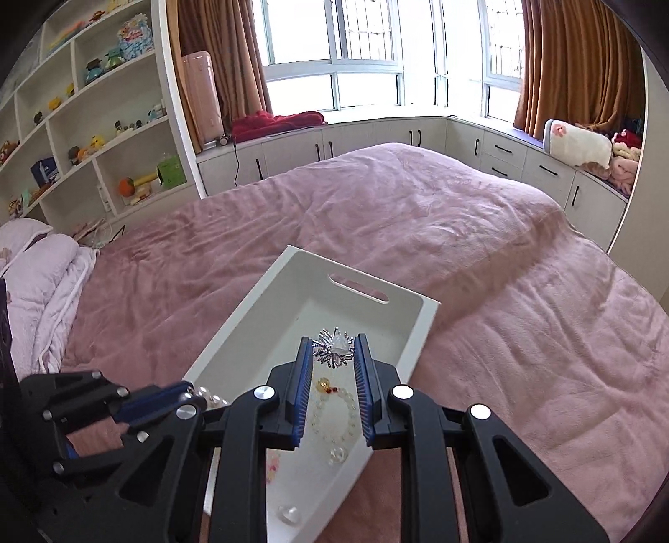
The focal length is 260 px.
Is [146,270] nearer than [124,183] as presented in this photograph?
Yes

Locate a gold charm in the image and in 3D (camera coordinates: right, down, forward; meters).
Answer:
[323, 384], at (-0.014, 0.131, 0.296)

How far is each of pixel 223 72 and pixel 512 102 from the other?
2.241m

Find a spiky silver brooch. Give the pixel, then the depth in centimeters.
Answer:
(333, 350), 12.7 centimeters

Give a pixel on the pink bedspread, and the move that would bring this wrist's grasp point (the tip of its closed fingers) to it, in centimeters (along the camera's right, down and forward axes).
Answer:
[523, 334], offset (27.5, 4.7, 16.6)

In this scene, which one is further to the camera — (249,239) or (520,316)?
(249,239)

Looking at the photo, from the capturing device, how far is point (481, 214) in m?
0.465

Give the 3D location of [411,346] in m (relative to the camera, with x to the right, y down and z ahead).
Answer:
(0.069, 0.062, 0.218)

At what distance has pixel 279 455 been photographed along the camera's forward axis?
0.787 ft

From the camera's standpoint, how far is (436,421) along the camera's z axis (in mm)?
66

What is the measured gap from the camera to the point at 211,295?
444 mm

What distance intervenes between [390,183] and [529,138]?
1.416 metres

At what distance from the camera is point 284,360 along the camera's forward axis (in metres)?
0.318

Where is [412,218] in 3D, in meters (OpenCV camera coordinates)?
(0.175, -0.134, 0.549)

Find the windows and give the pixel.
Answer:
[369, 89]

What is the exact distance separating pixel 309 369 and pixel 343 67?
226.8 centimetres

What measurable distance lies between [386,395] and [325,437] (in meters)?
0.224

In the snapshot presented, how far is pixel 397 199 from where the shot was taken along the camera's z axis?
63.3 cm

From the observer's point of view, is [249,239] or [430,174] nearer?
[249,239]

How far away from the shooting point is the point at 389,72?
67.41 inches

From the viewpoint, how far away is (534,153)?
3.481 ft
